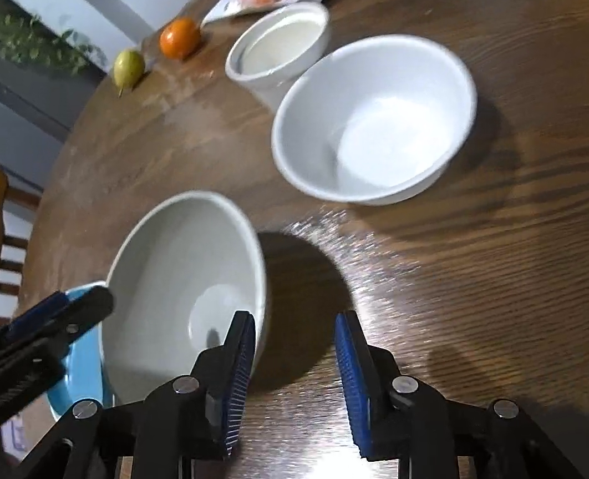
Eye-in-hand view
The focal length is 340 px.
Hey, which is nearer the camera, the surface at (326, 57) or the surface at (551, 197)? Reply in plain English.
The nearer one is the surface at (551, 197).
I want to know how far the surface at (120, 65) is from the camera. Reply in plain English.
The surface at (120, 65) sits about 453 mm away.
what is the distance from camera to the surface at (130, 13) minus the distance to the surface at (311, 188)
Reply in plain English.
Approximately 991 mm.
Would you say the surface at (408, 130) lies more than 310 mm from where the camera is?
no
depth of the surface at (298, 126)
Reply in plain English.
Close to 209 mm.
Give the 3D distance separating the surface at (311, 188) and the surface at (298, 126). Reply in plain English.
Around 60 mm.
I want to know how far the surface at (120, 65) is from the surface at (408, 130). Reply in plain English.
It comes to 482 mm.
